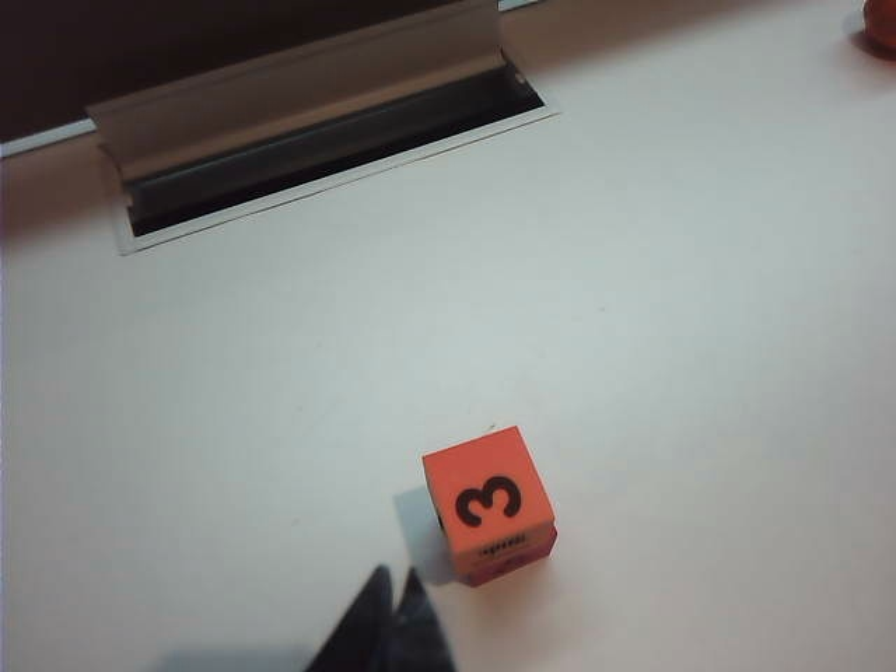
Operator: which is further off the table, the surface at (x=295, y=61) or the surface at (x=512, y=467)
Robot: The surface at (x=512, y=467)
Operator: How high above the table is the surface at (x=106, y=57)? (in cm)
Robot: 7.5 cm
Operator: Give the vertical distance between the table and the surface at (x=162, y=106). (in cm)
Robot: 3.9 cm
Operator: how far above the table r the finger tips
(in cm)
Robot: 29.7 cm
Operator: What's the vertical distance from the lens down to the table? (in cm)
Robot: 39.8 cm
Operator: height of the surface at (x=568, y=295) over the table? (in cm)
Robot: 0.0 cm
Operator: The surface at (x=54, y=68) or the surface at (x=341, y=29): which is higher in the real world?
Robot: The surface at (x=54, y=68)
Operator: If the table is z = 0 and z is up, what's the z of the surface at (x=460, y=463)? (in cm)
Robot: 10.0 cm
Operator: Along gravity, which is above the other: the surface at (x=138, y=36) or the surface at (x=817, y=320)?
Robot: The surface at (x=138, y=36)
